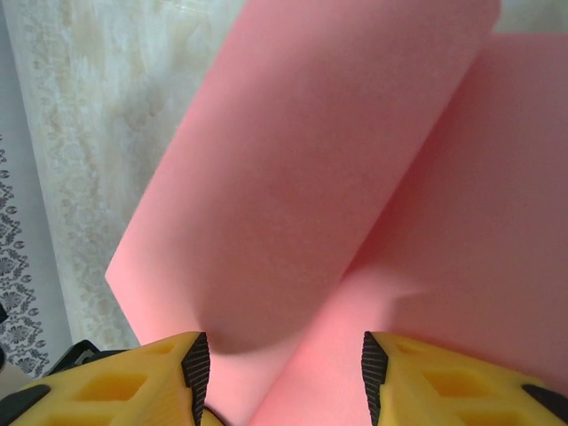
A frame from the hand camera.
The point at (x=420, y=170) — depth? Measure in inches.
Somewhere near 3.2 inches.

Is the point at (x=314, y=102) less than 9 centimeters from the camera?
Yep.

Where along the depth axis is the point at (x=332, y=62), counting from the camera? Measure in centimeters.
Roughly 6.8 centimeters.

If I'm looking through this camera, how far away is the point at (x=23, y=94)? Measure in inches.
Its depth is about 20.8 inches.

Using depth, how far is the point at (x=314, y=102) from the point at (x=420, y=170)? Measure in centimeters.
Straight line: 3.0 centimeters.

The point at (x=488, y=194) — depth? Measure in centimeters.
I'd say 7.1 centimeters.

